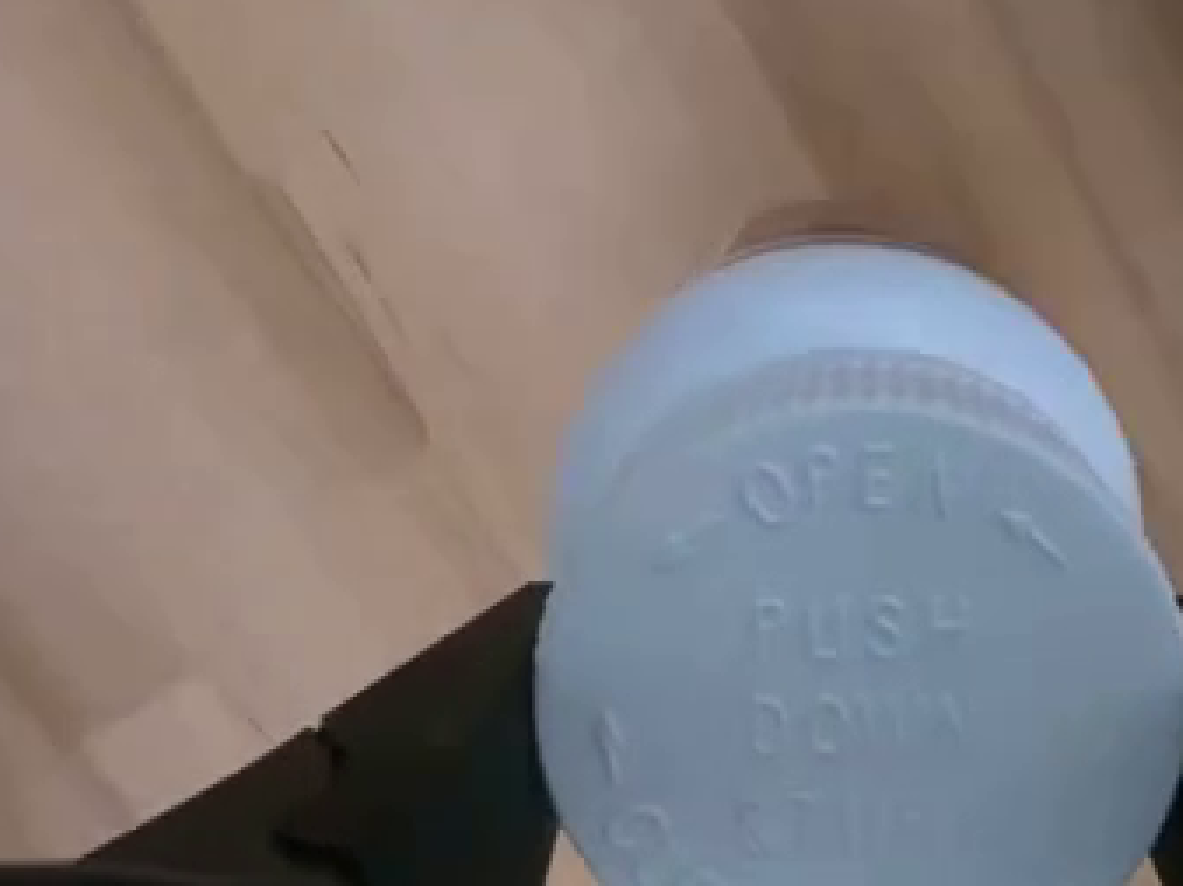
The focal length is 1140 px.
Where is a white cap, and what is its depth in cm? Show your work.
Pixel: (866, 653)
Edges: (547, 621), (1181, 621)
Size in pixels = 1181 - 547 = 634 px
True size ≈ 4.6 cm
Distance from the camera = focal length × true size / size in pixels = 1140 × 4.6 / 634 = 8.3 cm
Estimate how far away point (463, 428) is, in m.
0.28
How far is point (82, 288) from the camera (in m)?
0.27
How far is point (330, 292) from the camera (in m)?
0.27
